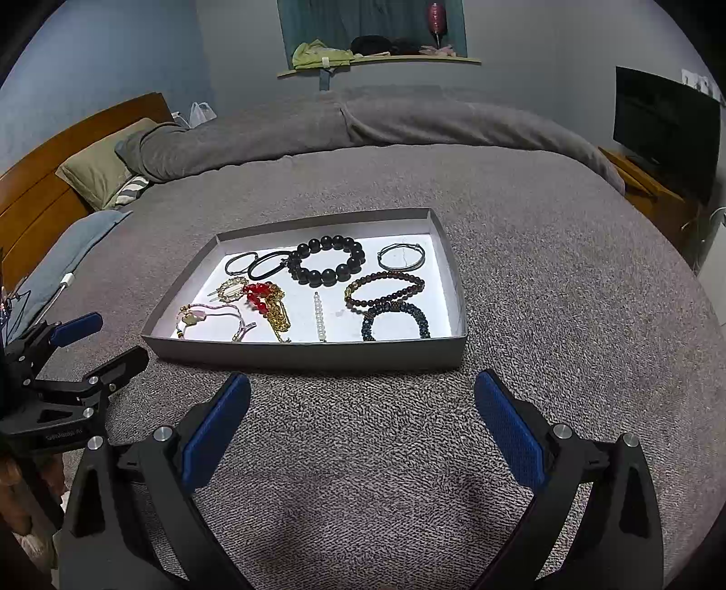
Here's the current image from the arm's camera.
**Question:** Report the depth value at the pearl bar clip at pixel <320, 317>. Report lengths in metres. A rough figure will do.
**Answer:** 0.25 m.

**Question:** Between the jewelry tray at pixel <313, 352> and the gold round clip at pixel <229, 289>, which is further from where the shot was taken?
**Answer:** The gold round clip.

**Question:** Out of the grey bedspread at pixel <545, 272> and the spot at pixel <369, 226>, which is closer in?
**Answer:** The grey bedspread at pixel <545, 272>.

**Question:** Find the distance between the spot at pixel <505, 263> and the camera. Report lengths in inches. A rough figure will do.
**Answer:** 10 in.

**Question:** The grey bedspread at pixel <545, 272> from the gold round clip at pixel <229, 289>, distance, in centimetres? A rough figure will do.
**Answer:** 35 cm.

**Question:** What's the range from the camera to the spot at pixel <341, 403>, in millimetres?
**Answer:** 186 mm.

